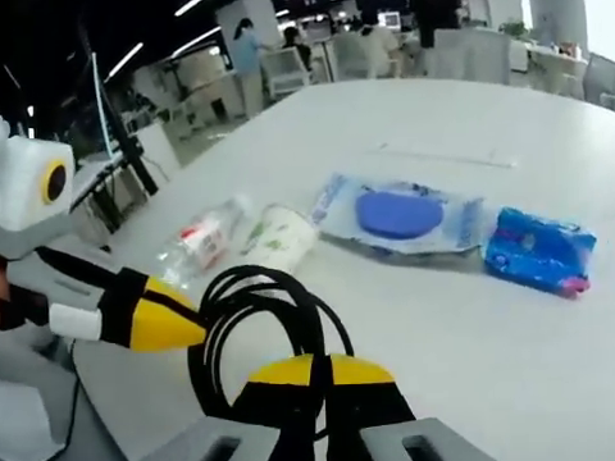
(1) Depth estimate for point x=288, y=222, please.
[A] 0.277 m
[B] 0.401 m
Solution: A
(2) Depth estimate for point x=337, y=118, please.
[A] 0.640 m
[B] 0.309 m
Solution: A
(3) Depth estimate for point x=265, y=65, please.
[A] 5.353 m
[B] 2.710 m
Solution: B
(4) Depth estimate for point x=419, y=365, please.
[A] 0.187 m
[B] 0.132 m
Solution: A
